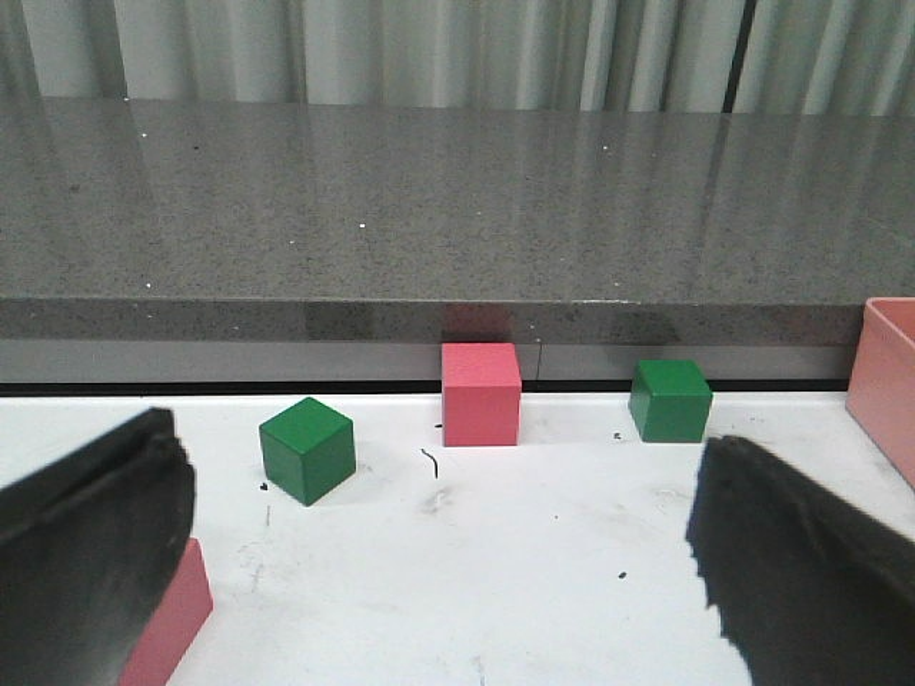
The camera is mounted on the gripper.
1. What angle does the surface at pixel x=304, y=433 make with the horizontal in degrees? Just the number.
0
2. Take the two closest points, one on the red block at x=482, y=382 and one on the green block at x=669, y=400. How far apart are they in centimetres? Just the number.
10
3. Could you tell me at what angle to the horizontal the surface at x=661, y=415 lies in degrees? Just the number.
90
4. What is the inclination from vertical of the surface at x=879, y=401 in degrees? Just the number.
4
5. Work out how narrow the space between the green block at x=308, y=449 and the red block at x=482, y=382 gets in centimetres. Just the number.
7
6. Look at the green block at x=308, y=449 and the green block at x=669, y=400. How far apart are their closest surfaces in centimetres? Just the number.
22
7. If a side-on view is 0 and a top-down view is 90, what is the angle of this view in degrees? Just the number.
33
